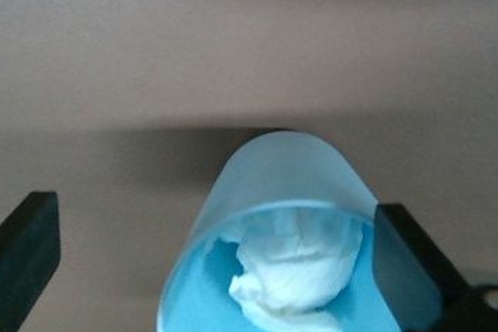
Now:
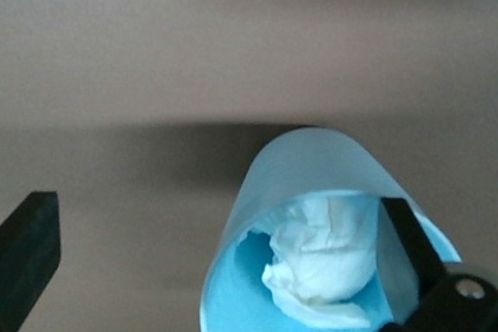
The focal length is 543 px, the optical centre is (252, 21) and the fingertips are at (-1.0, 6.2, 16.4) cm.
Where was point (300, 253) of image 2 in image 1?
[268, 262]
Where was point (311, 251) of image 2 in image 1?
[280, 260]
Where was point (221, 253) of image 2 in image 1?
[182, 263]
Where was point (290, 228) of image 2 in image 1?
[258, 236]
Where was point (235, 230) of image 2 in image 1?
[198, 240]
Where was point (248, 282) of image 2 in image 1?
[216, 293]
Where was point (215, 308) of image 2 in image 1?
[177, 321]
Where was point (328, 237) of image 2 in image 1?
[297, 245]
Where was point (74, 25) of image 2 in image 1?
[36, 37]
